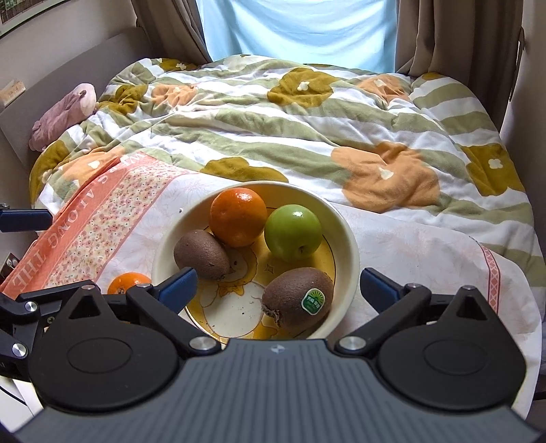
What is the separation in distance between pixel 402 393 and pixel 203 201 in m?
0.28

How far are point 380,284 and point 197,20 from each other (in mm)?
1683

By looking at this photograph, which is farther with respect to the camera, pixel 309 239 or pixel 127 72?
pixel 127 72

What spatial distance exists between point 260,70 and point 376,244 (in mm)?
1000

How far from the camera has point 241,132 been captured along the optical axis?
30.64 inches

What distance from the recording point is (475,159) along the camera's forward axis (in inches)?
22.71

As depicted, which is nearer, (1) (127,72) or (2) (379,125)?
(2) (379,125)

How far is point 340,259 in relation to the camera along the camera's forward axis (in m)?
0.24

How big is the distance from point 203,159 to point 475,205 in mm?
742

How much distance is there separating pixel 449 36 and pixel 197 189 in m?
1.08

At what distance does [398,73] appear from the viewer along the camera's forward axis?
97.9 cm

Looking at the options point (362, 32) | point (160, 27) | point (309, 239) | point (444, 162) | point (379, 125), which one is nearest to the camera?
point (309, 239)

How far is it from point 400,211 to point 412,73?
808 millimetres

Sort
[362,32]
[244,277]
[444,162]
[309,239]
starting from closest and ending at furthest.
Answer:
[309,239] < [244,277] < [444,162] < [362,32]

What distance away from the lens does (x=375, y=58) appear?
1116 millimetres

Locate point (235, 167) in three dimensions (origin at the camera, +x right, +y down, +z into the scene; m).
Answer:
(-0.107, -0.109, 0.659)

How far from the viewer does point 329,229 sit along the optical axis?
10.19 inches

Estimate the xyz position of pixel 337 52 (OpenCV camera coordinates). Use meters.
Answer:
(0.335, -0.861, 1.175)

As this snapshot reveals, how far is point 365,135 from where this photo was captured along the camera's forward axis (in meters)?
0.66

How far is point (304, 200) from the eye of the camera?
27.8 centimetres

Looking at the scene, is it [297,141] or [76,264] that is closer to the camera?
[76,264]

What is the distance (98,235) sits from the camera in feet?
1.04

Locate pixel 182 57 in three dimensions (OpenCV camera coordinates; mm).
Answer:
(-602, -975, 1346)
